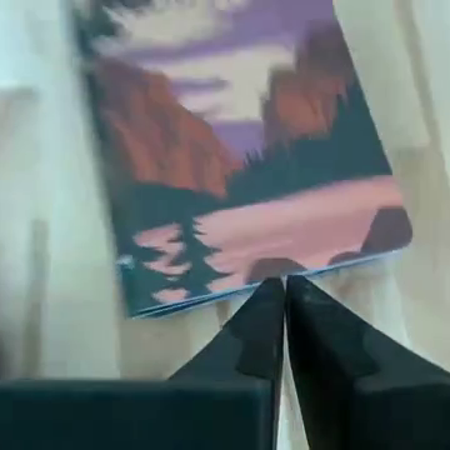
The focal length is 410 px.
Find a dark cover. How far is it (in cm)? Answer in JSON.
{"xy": [254, 193], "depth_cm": 22.9}
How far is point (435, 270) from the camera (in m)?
0.256
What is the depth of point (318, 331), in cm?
7.5
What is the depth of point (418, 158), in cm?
27.6
